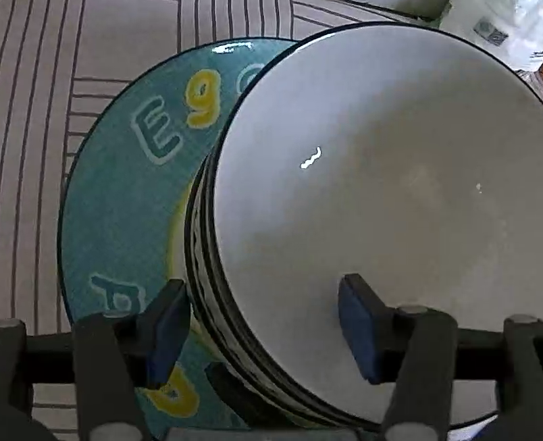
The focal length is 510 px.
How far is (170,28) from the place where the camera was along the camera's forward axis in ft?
0.850

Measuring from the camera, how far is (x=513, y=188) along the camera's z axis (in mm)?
167

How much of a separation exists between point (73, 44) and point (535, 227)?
0.732 feet

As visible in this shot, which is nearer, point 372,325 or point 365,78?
point 372,325

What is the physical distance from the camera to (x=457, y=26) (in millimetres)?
323

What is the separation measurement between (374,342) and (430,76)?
0.331 ft

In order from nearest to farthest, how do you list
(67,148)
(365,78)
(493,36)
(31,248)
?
1. (365,78)
2. (31,248)
3. (67,148)
4. (493,36)

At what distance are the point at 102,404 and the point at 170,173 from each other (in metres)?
0.129

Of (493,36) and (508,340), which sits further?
(493,36)

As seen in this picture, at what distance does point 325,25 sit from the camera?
31.5cm

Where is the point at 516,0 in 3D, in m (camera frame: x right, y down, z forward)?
(0.163, -0.141, 0.283)

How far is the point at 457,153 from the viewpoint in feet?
0.573

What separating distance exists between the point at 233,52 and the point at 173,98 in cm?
3.7

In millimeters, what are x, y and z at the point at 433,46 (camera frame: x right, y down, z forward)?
(54, -57, 155)

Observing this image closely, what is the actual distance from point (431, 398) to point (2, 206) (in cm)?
17.8

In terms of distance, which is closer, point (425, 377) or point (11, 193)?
point (425, 377)

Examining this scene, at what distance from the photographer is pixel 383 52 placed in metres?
0.154

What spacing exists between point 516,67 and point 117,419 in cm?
36.7

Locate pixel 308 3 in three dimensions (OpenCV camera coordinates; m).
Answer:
(0.026, -0.143, 0.315)

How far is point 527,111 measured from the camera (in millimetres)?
158

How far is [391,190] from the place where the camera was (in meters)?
0.178

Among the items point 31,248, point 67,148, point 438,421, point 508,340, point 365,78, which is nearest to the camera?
point 438,421

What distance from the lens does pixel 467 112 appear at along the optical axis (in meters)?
0.168
